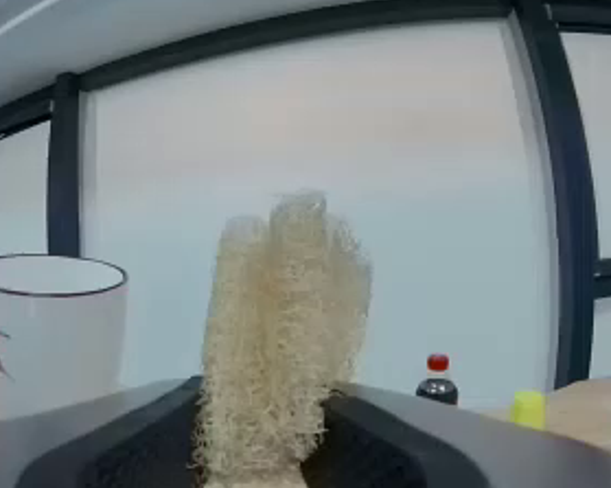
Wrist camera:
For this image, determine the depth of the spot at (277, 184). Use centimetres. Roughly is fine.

around 97 cm

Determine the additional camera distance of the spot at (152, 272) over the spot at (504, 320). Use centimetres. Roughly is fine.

around 15 cm

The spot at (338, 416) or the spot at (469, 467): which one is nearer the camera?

the spot at (469, 467)

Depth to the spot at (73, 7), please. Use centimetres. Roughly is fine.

around 69 cm

